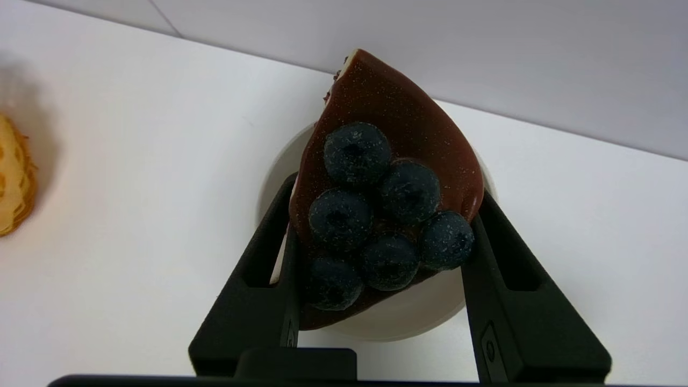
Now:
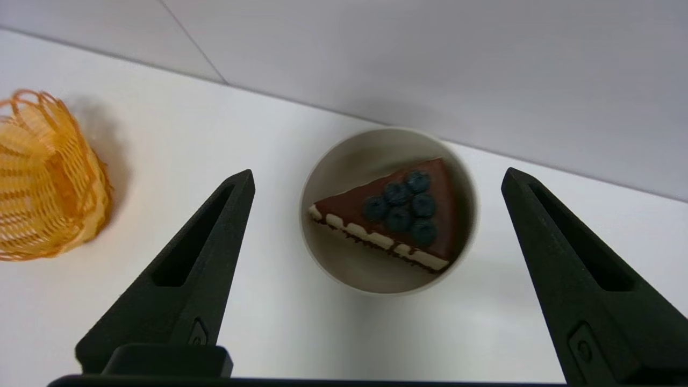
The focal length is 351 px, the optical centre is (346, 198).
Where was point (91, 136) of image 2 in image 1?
[6, 102]
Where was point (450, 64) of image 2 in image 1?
out of view
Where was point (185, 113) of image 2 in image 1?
[128, 73]
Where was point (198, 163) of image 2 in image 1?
[145, 135]
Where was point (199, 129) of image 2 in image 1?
[146, 93]
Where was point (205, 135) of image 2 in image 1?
[153, 101]
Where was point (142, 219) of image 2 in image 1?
[75, 205]
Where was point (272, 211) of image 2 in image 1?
[238, 194]
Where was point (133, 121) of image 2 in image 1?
[62, 83]
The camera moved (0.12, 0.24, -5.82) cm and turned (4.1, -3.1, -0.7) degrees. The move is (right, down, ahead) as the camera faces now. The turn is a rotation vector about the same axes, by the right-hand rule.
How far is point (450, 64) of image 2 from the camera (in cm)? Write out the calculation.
In image 1: out of view, so can't triangulate
Depth ~ 23.2 cm
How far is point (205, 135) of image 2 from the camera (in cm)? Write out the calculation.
In image 1: (153, 101)
Lens distortion: small
Without the rotation = (153, 101) rotated by (-4.1, 3.1, 0.7) degrees = (181, 128)
Parallax in x = 181 - 205 = -24 px
Pixels from centre = 181 - 346 = -165 px
Depth = (focal length * move right - pixels from centre * move ahead) / parallax = (351 * 0.12 - (-165) * (-5.82)) / (-24) = (42.12 - 960.3) / (-24) = -918.18 / (-24) = 38.3 cm
